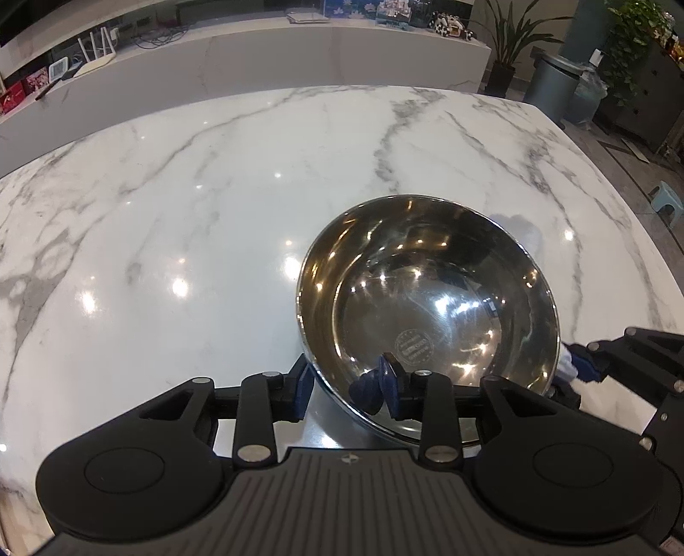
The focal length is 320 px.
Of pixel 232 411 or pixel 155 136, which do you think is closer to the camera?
pixel 232 411

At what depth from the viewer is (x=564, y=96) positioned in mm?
1183

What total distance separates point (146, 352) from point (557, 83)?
1893mm

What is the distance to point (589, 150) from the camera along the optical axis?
1.336 m

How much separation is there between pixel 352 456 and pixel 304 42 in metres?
1.402

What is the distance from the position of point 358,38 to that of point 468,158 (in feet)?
3.724

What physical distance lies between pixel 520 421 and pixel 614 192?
0.520 m

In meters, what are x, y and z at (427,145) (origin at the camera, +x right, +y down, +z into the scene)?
(0.090, -0.158, 0.331)

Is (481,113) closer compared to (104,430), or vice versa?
(104,430)

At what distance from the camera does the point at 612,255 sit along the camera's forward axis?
0.923 ft

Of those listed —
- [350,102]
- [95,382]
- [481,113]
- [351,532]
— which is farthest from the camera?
[481,113]

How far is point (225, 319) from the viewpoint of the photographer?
19.9 cm

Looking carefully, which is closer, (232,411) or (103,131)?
(232,411)

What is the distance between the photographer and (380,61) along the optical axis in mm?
1152

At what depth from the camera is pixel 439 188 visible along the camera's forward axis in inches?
11.43

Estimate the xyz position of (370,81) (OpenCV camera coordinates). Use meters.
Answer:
(0.099, -0.919, 1.237)

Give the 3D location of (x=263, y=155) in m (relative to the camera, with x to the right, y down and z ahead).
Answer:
(-0.084, -0.129, 0.292)

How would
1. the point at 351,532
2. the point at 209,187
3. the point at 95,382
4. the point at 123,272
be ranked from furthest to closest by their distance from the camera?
1. the point at 209,187
2. the point at 123,272
3. the point at 95,382
4. the point at 351,532

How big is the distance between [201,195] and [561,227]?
0.367 meters

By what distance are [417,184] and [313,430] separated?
0.760ft

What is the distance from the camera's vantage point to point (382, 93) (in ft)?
1.297

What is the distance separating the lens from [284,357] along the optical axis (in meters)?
0.190

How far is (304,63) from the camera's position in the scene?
109.1 centimetres
